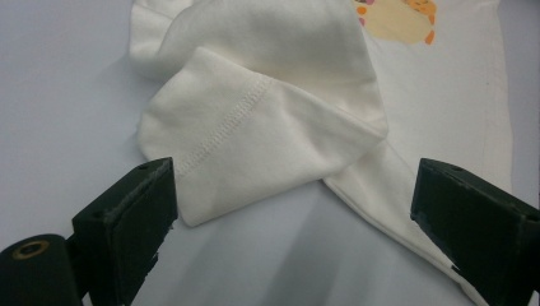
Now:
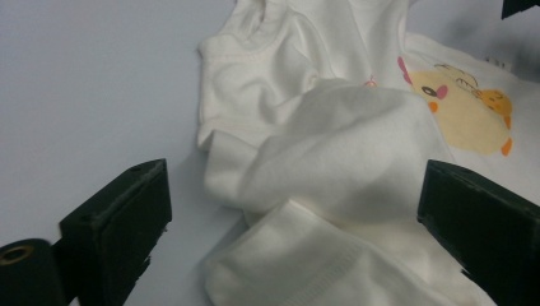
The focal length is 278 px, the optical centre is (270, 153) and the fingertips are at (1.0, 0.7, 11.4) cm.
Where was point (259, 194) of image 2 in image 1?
[175, 45]
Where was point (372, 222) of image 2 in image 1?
[286, 67]
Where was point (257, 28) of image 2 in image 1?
out of view
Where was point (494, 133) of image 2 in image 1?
[418, 27]
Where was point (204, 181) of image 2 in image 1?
[129, 51]
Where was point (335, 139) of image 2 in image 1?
out of view
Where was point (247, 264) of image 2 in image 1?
[169, 107]
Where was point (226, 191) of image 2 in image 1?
[148, 56]
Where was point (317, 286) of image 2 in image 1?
[234, 118]
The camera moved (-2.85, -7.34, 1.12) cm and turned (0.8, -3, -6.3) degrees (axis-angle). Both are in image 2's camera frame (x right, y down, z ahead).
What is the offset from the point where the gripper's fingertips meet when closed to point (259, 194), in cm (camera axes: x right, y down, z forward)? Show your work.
Match in image 1: (175, 45)
Lens distortion: small
Corrected for the turn = (175, 45) rotated by (-0.8, 3, 6.3) degrees = (203, 42)
Shift in y = 42 - 194 = -152 px
Pixels from centre = 42 - 153 = -111 px
Depth = (focal length * move down - pixels from centre * move ahead) / shift = (278 * (-7.34) - (-111) * 1.12) / (-152) = (-2040.52 - (-124.32)) / (-152) = -1916.2 / (-152) = 12.6 cm
Right of the camera = (x - centre x) * depth / focal length = (259 - 270) * 12.6 / 278 = -0.5 cm
Down from the camera = (y - centre y) * depth / focal length = (194 - 153) * 12.6 / 278 = 1.9 cm
From the fingertips = (right, down, depth) - fingertips = (-0.5, 1.9, 12.6) - (1.0, 0.7, 11.4) = (-1.5, 1.2, 1.2) cm
Would closing now pinch that exact spot? maybe
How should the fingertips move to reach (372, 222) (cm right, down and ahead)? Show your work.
Match in image 1: (286, 67)
Lens distortion: small
Corrected for the turn = (286, 67) rotated by (-0.8, 3, 6.3) degrees = (310, 74)
Shift in y = 74 - 222 = -148 px
Pixels from centre = 74 - 153 = -79 px
Depth = (focal length * move down - pixels from centre * move ahead) / shift = (278 * (-7.34) - (-79) * 1.12) / (-148) = (-2040.52 - (-88.48)) / (-148) = -1952.04 / (-148) = 13.2 cm
Right of the camera = (x - centre x) * depth / focal length = (372 - 270) * 13.2 / 278 = 4.8 cm
Down from the camera = (y - centre y) * depth / focal length = (222 - 153) * 13.2 / 278 = 3.3 cm
From the fingertips = (right, down, depth) - fingertips = (4.8, 3.3, 13.2) - (1.0, 0.7, 11.4) = (3.8, 2.6, 1.8) cm
Would closing now pinch that exact spot? no
